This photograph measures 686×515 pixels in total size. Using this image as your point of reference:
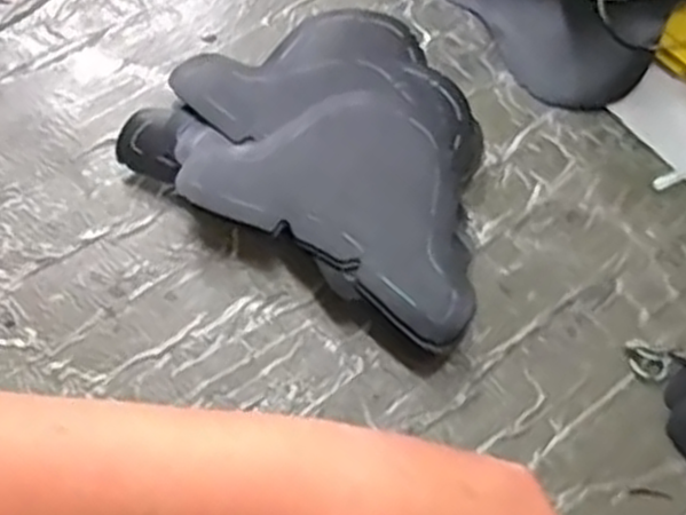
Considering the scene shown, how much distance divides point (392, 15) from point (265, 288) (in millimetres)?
166

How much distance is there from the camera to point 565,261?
418 mm

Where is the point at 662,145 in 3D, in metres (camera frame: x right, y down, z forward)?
(0.158, -0.055, 0.443)

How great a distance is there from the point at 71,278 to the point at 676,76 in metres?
0.316

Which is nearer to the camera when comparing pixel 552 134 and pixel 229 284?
pixel 229 284

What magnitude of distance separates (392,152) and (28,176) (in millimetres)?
172

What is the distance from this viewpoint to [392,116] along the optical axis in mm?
400

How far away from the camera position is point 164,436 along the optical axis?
10.60 inches

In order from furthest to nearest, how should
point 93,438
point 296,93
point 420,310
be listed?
point 296,93, point 420,310, point 93,438

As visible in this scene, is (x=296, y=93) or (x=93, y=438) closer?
(x=93, y=438)

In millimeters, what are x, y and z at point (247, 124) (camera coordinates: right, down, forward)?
(-43, -61, 401)

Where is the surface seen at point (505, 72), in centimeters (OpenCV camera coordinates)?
(8.4, -9.5, 45.7)

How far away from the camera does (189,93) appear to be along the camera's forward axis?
0.406 m

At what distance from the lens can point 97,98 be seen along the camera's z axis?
1.415ft

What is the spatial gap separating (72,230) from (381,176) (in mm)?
144

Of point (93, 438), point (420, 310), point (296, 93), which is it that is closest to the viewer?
point (93, 438)

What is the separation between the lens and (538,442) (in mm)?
382

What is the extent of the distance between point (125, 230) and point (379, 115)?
0.128m

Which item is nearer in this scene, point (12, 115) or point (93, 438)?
point (93, 438)

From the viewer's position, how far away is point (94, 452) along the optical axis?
261mm

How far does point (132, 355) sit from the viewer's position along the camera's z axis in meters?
0.381

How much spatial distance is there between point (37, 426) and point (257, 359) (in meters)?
0.132

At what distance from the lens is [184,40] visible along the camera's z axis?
0.449 meters
